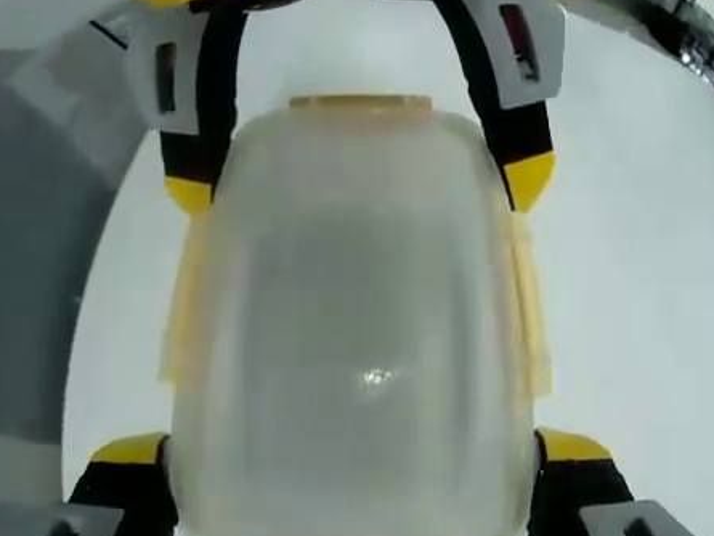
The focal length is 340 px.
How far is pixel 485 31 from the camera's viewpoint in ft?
0.214

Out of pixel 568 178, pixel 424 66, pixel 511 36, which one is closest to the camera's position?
pixel 511 36

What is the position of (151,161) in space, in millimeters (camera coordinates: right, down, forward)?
(-163, -86, 225)

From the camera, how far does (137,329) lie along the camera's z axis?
170 millimetres

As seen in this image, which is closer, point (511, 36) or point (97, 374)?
point (511, 36)

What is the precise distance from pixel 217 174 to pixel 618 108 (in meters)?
0.383

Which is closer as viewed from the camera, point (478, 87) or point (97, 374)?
point (478, 87)

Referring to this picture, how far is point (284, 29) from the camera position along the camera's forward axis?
30.0 centimetres

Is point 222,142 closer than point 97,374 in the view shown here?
Yes

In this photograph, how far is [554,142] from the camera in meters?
0.222

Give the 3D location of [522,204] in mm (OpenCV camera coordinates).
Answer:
(66, -26, 123)

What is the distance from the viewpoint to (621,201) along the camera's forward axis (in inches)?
7.88

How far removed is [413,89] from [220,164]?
0.189 meters

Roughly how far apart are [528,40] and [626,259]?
0.188 m

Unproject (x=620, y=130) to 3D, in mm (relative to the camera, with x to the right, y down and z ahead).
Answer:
(256, -134, 236)

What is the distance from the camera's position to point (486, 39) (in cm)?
6.7

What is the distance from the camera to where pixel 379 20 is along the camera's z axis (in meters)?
0.304

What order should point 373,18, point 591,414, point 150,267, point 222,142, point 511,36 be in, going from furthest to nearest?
point 373,18, point 150,267, point 591,414, point 222,142, point 511,36

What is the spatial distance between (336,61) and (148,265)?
22.9 cm

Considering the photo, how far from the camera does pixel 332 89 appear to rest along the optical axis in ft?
0.805

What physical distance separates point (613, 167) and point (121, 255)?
1.254ft

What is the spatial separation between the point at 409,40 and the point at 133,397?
1.223ft

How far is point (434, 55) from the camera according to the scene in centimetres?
26.8
